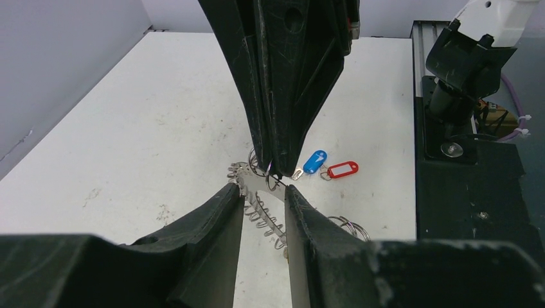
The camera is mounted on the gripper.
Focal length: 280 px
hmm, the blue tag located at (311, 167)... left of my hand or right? Right.
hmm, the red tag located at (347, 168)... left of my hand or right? Right.
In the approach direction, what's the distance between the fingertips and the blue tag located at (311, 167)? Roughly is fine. Roughly 0.18 m.
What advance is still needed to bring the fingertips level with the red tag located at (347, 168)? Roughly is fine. Roughly 0.18 m.
